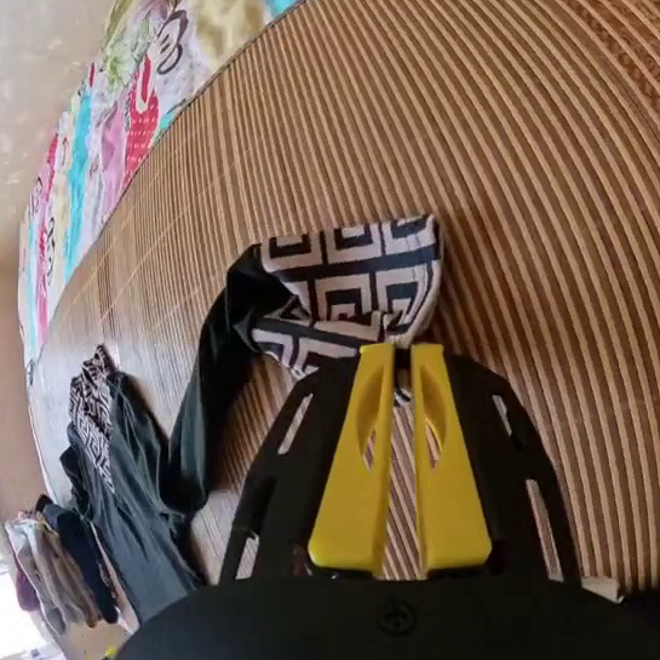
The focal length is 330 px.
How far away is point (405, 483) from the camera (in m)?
0.128

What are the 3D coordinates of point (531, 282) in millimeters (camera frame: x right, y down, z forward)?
(65, -17, 97)

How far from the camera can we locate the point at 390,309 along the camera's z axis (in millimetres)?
124

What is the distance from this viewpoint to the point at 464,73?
4.14 inches

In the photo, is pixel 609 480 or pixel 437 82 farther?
pixel 437 82

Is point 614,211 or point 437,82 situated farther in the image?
point 437,82

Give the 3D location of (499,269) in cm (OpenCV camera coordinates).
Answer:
(5.6, -2.1, 10.3)

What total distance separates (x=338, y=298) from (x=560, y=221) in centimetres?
8.6

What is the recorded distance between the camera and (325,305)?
0.440 ft

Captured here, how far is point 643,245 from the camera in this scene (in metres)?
0.073

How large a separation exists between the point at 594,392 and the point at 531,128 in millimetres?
95

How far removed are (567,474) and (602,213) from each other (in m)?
0.090

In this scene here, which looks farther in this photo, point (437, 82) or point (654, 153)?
point (437, 82)

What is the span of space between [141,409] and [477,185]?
29.1 cm

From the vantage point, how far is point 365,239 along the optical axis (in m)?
0.125

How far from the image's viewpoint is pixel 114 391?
0.963 feet

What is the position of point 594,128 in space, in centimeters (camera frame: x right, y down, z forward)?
(8.5, -7.2, 7.9)

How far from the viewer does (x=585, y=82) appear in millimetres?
78

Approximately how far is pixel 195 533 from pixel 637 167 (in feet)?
1.111

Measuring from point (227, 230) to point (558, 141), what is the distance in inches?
6.58

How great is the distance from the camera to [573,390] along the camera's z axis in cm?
8.9
